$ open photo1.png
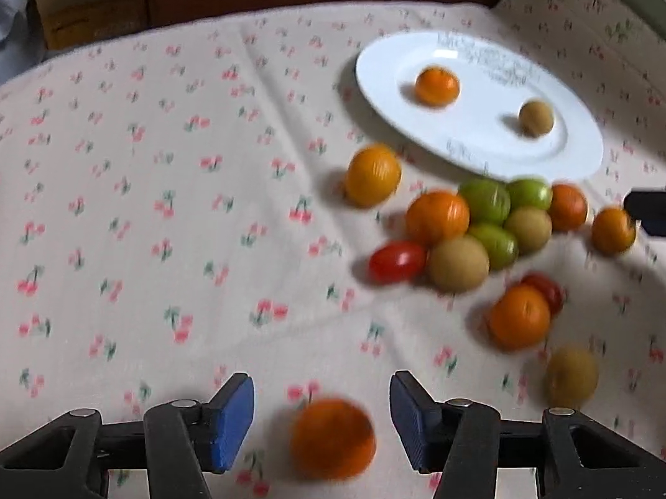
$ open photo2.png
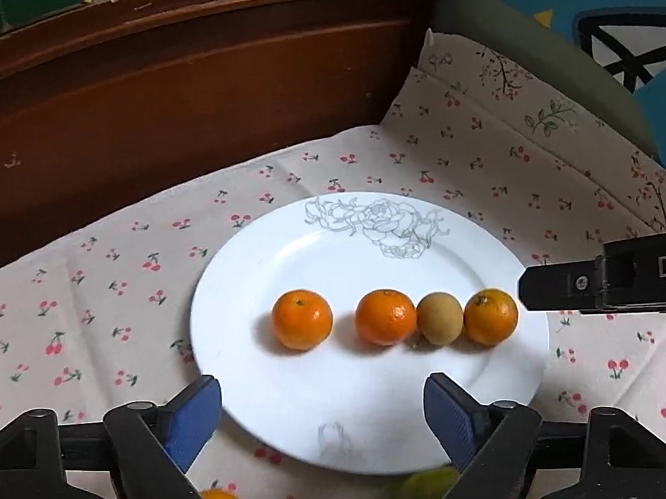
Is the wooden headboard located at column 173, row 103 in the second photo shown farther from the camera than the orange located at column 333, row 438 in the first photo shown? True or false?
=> true
